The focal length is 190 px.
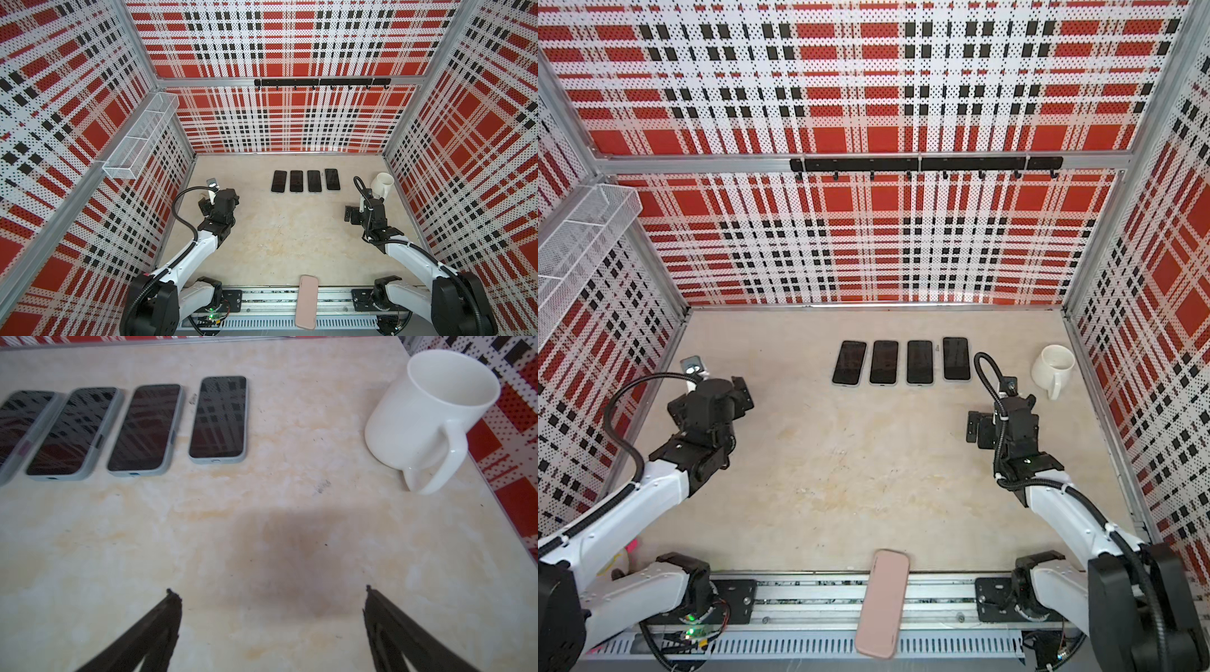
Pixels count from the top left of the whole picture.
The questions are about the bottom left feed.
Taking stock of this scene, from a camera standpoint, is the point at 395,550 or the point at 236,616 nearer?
the point at 236,616

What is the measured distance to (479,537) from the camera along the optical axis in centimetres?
20.2

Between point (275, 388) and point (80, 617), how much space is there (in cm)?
34.7

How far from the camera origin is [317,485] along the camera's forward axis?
0.748 feet

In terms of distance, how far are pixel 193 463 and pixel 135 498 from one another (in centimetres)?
7.6

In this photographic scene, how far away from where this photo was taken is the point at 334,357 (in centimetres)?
33.6

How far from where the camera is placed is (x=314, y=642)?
164 millimetres

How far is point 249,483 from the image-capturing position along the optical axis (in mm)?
229

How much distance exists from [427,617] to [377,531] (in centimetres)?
8.2

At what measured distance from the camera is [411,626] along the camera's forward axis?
0.228 ft

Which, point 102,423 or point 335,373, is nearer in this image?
point 102,423

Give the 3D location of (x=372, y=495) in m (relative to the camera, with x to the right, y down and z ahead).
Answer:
(0.117, -0.005, 0.223)

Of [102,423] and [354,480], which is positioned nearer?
[354,480]

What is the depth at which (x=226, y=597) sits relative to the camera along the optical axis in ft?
0.585

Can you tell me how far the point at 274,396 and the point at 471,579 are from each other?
1.033 feet

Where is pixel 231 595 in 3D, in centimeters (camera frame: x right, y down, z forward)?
(-3.9, 8.5, 17.9)

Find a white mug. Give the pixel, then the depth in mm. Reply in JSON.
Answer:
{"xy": [427, 414], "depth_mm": 170}

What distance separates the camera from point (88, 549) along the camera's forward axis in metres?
0.197
